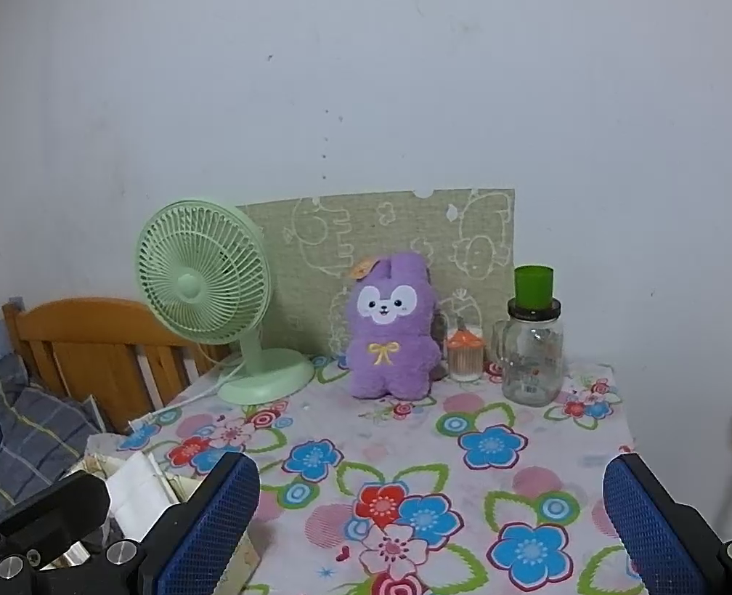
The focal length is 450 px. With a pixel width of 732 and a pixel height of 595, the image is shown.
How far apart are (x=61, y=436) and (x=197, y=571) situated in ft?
3.78

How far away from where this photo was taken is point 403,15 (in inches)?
23.52

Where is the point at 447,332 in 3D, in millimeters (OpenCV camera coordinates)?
(125, 53, 675)

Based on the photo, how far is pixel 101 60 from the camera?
0.79 metres

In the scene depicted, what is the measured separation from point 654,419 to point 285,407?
2.105ft

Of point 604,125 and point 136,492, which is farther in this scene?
point 604,125

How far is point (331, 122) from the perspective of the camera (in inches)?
27.20

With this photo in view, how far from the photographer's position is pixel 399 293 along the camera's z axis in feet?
2.18

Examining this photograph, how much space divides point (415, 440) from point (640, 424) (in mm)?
451

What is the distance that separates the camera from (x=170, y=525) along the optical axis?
0.260 ft

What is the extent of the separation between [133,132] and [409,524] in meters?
0.89

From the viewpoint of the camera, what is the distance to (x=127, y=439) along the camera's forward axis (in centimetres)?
60.8

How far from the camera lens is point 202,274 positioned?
57.6 cm

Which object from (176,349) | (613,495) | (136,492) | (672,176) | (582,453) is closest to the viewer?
(613,495)

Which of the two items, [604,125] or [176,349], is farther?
[176,349]

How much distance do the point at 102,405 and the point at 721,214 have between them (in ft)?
4.85

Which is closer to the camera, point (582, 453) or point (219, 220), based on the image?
point (582, 453)

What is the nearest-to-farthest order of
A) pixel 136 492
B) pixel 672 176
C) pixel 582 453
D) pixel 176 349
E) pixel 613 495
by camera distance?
pixel 613 495 < pixel 136 492 < pixel 582 453 < pixel 672 176 < pixel 176 349

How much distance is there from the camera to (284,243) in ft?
2.58

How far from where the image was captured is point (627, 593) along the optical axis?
26.7 cm

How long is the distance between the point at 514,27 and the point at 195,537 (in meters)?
0.70

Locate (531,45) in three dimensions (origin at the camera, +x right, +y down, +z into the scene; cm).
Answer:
(22.8, -38.0, 55.5)

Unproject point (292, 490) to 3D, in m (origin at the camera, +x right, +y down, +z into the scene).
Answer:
(-0.090, 0.218, 0.475)
